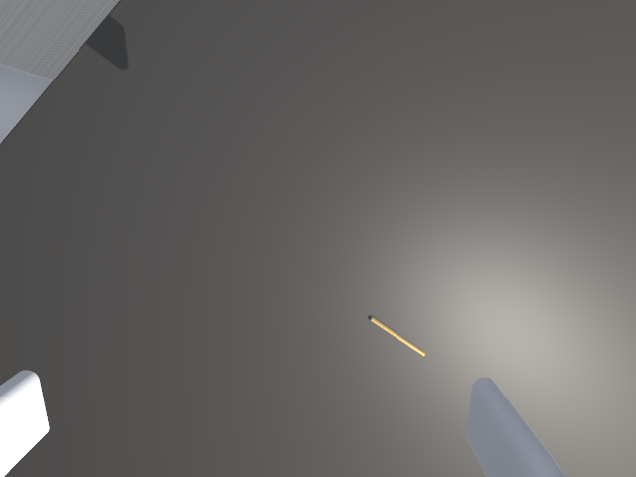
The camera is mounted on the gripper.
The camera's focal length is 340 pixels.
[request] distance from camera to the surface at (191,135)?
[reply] Approximately 22.5 cm.
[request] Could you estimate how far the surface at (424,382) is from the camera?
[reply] About 26.5 cm.
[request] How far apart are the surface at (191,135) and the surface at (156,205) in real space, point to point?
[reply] It comes to 5.3 cm.
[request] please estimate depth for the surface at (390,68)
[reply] 21.7 cm, roughly.
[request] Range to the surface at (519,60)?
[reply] The depth is 21.6 cm.
